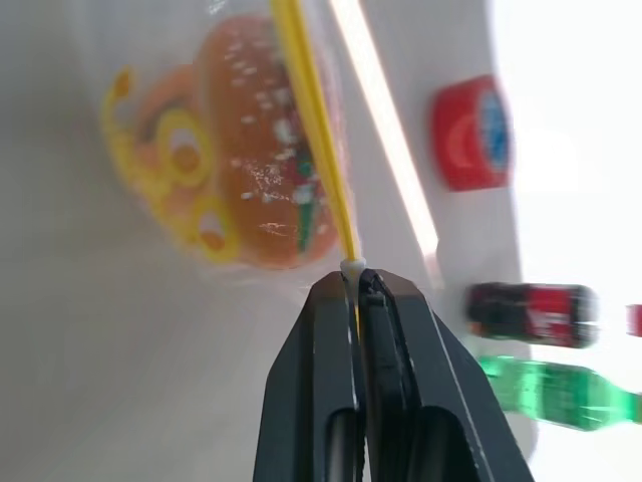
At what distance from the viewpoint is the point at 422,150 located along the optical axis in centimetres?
41.5

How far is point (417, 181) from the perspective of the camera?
40.6 centimetres

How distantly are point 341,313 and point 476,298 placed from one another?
16.65 inches

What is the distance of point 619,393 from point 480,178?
9.64 inches

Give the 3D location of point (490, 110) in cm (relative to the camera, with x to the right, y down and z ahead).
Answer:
(18.9, -14.2, 42.7)

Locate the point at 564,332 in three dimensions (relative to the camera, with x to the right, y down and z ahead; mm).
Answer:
(242, 89, 383)

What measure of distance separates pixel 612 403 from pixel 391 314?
42.3 cm

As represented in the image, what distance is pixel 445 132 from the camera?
0.405m

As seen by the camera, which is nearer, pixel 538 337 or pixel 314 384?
pixel 314 384

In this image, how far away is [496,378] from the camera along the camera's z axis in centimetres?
44.4

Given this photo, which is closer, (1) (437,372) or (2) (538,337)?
(1) (437,372)

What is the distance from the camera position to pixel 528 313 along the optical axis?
403 mm

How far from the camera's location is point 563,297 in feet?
1.281

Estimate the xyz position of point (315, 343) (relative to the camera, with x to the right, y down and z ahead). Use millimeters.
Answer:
(0, 17, 66)

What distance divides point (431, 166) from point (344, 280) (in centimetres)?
37.3

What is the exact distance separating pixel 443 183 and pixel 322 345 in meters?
0.419

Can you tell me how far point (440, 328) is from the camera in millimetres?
69

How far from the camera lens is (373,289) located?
0.082 m

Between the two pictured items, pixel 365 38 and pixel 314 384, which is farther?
pixel 365 38

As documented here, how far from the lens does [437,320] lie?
71 mm

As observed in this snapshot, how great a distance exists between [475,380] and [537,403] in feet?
1.394
